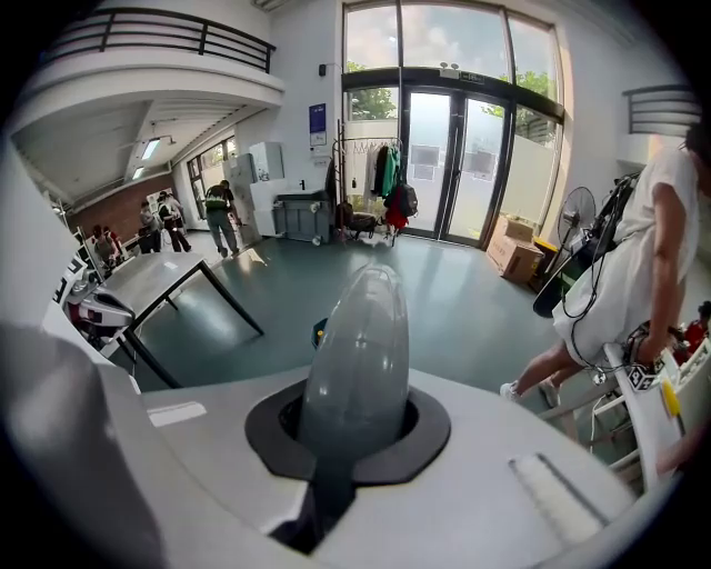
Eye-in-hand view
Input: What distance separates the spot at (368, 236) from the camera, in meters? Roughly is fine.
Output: 2.76 m
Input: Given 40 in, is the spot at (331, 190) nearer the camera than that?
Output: No
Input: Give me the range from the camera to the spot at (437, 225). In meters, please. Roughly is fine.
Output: 2.54 m
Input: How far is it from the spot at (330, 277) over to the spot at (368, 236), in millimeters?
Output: 1279 mm
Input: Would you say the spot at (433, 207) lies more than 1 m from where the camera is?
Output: Yes
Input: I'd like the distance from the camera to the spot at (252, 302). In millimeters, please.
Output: 1437 mm
